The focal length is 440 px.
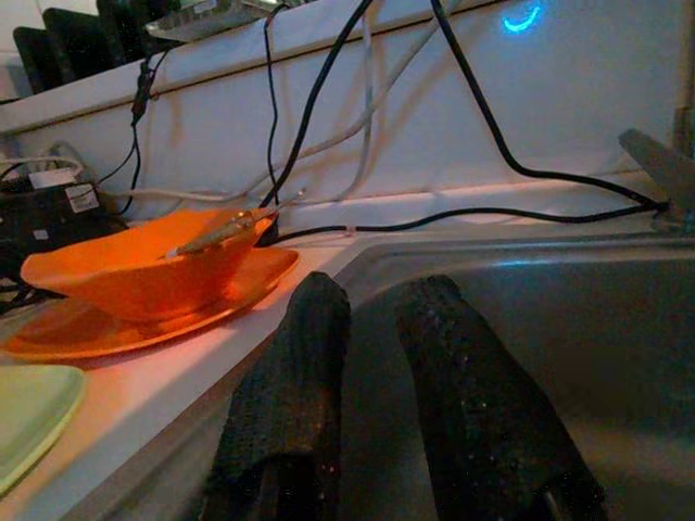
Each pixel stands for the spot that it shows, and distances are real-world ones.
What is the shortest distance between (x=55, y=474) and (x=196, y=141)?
42.4 cm

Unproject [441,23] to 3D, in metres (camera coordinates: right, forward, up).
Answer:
(0.071, 0.320, 0.174)

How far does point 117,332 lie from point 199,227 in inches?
5.42

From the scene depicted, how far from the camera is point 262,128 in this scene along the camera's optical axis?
1.608 ft

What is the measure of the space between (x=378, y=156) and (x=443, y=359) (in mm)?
410

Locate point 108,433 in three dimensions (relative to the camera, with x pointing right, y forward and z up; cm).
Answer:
(-12.0, 21.7, -8.9)

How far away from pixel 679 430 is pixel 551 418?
1.242 feet

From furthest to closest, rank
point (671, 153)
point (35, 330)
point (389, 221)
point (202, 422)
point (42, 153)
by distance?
point (42, 153), point (389, 221), point (35, 330), point (671, 153), point (202, 422)

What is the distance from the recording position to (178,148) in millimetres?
554

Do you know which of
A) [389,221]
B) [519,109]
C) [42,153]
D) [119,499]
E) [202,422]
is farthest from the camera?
[42,153]

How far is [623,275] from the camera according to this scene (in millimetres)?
321

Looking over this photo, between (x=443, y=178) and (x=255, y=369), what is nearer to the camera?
(x=255, y=369)

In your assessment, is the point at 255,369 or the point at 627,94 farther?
the point at 627,94

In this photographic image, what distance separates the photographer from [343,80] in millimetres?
436

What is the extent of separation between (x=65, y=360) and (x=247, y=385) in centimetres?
29.8

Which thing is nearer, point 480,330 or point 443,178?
point 480,330

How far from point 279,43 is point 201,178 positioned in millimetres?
200

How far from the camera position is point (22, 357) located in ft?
0.98

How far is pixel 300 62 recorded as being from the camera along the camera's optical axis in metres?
0.45

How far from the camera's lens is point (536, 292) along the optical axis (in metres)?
0.35

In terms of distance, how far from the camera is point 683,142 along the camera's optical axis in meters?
0.32

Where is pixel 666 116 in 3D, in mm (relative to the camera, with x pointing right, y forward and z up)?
(267, 358, 118)

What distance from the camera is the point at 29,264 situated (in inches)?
13.11
